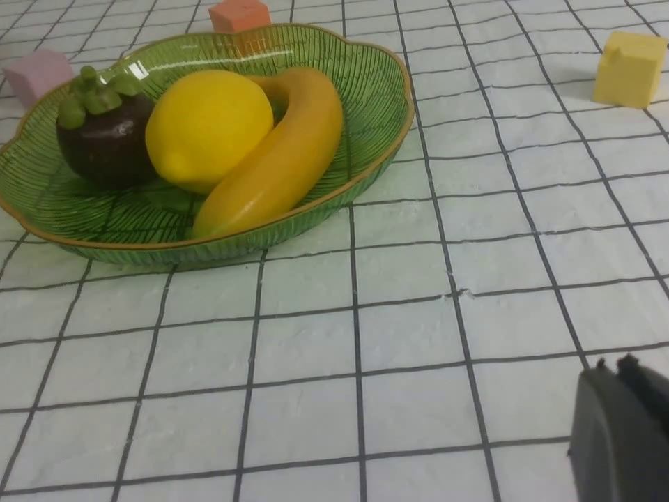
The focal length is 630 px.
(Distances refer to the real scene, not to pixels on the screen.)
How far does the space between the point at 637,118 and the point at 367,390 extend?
0.859 ft

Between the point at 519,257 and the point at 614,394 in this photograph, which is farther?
the point at 519,257

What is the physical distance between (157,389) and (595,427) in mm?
232

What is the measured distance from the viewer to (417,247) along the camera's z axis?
332 mm

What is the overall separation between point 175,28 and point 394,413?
48.0cm

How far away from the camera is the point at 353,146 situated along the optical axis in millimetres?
414

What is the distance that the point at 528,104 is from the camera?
1.396 ft

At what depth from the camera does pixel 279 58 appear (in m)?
0.472

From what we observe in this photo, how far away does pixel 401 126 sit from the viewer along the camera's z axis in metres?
0.363

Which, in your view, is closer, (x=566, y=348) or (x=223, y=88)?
(x=566, y=348)

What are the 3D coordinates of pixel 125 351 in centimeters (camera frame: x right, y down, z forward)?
(-9.9, 4.8, 30.6)

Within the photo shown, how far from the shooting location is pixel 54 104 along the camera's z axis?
0.446 m

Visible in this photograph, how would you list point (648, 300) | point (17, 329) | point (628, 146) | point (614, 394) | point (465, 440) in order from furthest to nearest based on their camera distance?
point (628, 146)
point (17, 329)
point (648, 300)
point (465, 440)
point (614, 394)

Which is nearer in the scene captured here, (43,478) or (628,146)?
(43,478)

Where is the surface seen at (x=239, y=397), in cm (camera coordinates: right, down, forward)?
(-4.1, 6.4, 27.7)

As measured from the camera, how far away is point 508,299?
11.67 inches

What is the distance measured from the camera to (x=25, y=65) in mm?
506

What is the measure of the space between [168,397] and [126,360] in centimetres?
3.4

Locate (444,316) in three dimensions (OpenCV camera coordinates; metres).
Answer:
(0.052, 0.031, 0.294)

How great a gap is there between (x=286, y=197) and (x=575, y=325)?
16.3cm

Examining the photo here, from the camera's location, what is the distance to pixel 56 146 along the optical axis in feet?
1.442

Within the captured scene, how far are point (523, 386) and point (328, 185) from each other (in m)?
0.179

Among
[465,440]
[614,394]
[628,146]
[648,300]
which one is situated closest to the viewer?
[614,394]
